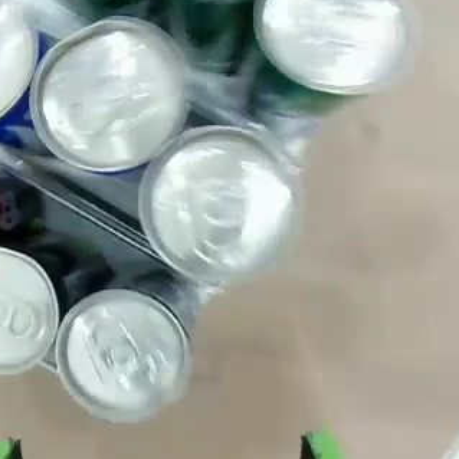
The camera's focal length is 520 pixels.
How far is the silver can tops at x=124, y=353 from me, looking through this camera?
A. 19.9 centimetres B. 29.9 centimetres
A
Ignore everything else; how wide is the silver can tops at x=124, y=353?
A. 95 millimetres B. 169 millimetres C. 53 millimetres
C
